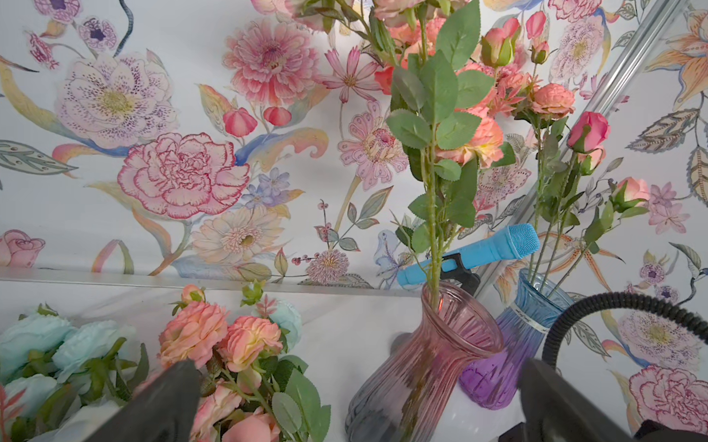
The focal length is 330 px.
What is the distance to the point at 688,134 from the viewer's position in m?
0.612

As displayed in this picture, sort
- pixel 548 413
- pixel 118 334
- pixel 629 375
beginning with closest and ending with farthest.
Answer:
1. pixel 548 413
2. pixel 118 334
3. pixel 629 375

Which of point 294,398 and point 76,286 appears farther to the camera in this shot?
point 76,286

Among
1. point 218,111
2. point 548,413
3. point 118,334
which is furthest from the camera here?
point 218,111

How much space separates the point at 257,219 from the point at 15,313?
29.1 cm

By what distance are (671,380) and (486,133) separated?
647 mm

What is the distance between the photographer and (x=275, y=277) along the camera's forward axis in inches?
24.87

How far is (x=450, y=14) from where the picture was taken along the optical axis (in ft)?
0.814

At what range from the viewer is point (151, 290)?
1.575 ft

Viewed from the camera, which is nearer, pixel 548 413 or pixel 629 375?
pixel 548 413

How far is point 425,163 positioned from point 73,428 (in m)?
0.320

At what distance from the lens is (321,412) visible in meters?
0.356

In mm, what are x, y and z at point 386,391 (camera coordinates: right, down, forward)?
(38, 183, 398)

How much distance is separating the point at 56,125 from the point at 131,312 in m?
0.227

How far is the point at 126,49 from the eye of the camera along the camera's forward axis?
14.22 inches

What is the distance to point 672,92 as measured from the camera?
0.636 metres

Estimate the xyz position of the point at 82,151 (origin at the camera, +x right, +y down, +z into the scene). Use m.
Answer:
(-0.326, -0.080, 0.399)

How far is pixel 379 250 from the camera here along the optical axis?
0.708 meters

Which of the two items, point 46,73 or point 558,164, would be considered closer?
point 46,73

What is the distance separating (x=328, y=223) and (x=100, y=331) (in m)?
0.356

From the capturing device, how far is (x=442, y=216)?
0.330m

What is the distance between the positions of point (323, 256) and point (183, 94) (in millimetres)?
357

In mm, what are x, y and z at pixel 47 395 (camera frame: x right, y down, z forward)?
(-254, 135, 291)
